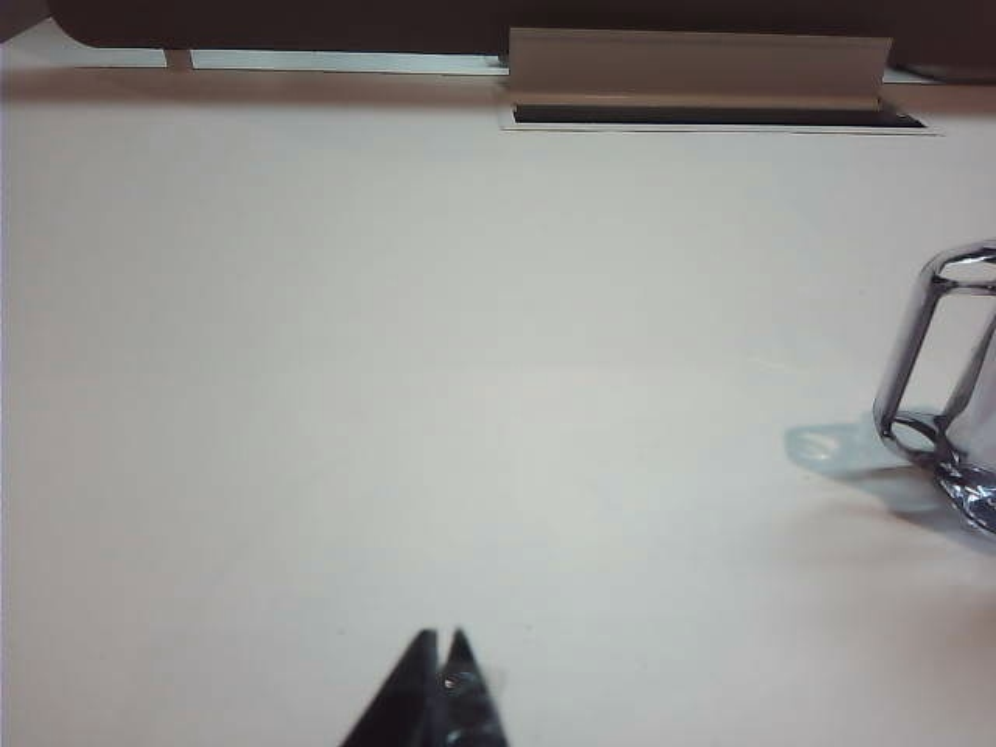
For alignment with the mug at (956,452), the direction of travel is right.
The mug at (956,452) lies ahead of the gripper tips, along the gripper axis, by 15.9 centimeters.
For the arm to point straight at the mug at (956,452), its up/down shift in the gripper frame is 7.7 centimeters down.
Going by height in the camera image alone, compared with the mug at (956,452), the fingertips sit lower.
